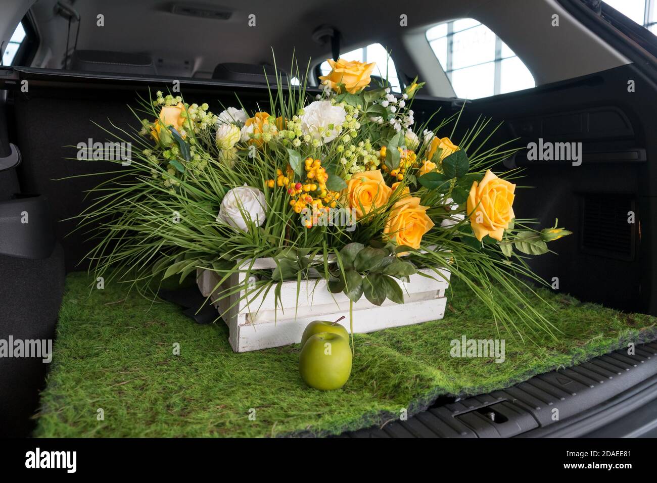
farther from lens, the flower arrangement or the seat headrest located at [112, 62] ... seat headrest
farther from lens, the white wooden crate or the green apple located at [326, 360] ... white wooden crate
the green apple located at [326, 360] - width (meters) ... 0.072
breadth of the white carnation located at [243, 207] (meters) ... 0.070
